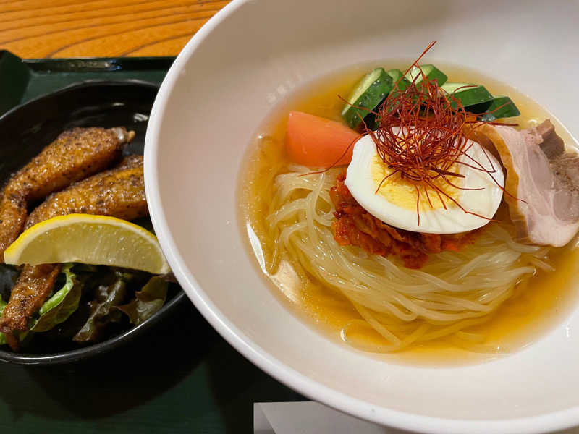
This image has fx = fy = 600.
The halved boiled egg at (432, 210) has a width of 3.7 cm.
If the egg yolk at (408, 189) and the halved boiled egg at (432, 210) were placed side by side, the bigger would be the halved boiled egg.
In real life, the lemon wedge at (88, 244) is about 5.6 cm long.
Along the camera's viewing axis, the egg yolk at (408, 189) is 21.1 cm out.
